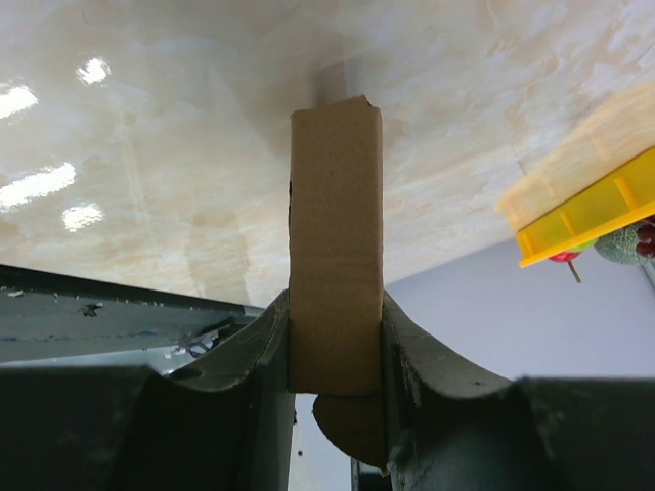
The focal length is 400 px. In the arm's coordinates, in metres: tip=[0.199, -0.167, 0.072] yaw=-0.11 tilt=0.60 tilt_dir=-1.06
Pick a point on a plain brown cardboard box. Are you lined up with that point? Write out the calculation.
Plain brown cardboard box: pixel (335, 227)
Where the gripper would land if it went straight down: (278, 155)
Error right in the image ≈ 0.006 m
Error up in the image ≈ 0.037 m (measured parallel to the ground, though from here the point appears below the landing spot)
Image right, in the arm's axes = (cos(yaw), sin(yaw)) = (cos(-0.11), sin(-0.11)) = (0.994, -0.110)
Image up, in the arm's axes = (-sin(yaw), cos(yaw)) = (0.110, 0.994)
Move = error right × image right + error up × image up = 0.006 × (0.994, -0.110) + 0.037 × (0.110, 0.994) = (0.010, 0.036) m
Target = tip + move = (0.199, -0.167) + (0.010, 0.036) = (0.209, -0.131) m
Length of the move = √(0.010² + 0.036²) = 0.037 m
Lined up (within 0.02 m)? 0.037 ≥ 0.02, so no
